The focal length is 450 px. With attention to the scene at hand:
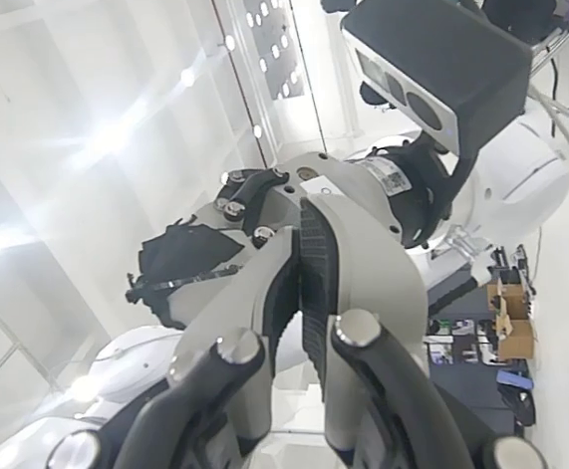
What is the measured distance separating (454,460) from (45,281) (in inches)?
207.32

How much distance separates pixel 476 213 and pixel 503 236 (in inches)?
1.56

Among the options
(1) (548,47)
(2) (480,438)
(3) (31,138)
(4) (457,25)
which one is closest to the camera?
(2) (480,438)

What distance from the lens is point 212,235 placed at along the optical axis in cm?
18.0

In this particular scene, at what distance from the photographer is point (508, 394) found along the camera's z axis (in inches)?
176.18

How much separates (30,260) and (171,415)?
5088 mm

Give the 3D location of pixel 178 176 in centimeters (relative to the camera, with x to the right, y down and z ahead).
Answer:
(-137.1, -76.7, 586.8)

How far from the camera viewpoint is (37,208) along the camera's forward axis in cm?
428.7

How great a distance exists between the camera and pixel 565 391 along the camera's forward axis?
3.208 metres

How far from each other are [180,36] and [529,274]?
196.04 inches

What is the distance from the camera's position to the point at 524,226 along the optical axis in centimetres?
28.4

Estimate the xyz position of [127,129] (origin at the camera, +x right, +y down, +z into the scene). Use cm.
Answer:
(-179.5, -120.7, 511.2)

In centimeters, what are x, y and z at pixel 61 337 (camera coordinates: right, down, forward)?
(-239.4, 109.8, 490.0)

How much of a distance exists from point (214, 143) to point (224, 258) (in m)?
6.488

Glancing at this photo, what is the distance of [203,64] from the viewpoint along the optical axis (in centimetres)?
612.5

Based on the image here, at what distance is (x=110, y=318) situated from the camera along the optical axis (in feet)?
16.577

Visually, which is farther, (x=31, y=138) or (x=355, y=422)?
(x=31, y=138)

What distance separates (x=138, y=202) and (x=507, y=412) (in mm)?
4671

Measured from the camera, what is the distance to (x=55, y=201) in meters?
4.451

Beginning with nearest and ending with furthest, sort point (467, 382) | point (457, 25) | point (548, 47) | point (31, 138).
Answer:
point (457, 25) < point (548, 47) < point (31, 138) < point (467, 382)

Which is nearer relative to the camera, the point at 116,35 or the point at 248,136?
the point at 116,35

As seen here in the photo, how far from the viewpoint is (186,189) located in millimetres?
5995

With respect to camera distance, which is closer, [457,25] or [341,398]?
[341,398]
